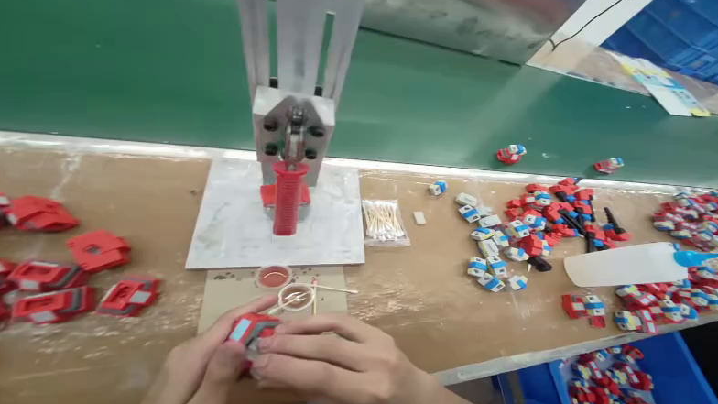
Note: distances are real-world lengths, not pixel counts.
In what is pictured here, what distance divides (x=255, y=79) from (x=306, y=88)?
37mm

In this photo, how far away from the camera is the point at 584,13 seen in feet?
3.465

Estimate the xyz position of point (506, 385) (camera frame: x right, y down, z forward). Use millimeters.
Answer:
(301, 497, 534)

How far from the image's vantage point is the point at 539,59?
110.6 centimetres

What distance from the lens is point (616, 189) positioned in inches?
25.42

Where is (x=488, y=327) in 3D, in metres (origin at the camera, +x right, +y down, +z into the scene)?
(0.186, 0.238, 0.382)

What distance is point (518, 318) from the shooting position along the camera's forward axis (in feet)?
1.307

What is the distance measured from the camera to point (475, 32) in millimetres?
767

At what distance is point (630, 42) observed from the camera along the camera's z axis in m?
1.521

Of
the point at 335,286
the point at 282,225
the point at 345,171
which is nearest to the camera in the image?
the point at 282,225

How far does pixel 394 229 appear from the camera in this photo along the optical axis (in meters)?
0.419

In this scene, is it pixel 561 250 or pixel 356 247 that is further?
pixel 561 250

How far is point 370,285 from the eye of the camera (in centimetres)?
37.9

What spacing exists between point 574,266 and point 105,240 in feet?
2.139

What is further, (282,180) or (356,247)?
(356,247)

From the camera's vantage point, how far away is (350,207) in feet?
1.369

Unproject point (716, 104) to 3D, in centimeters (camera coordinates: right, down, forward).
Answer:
(205.6, -74.8, 141.5)

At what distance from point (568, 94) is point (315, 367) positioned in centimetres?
148.2

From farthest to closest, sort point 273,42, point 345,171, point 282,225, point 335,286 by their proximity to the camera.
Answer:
1. point 345,171
2. point 335,286
3. point 282,225
4. point 273,42

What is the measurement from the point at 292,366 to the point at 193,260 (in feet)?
0.763

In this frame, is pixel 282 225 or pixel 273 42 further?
pixel 282 225

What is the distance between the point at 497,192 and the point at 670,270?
28.8cm

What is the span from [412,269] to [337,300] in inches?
4.66
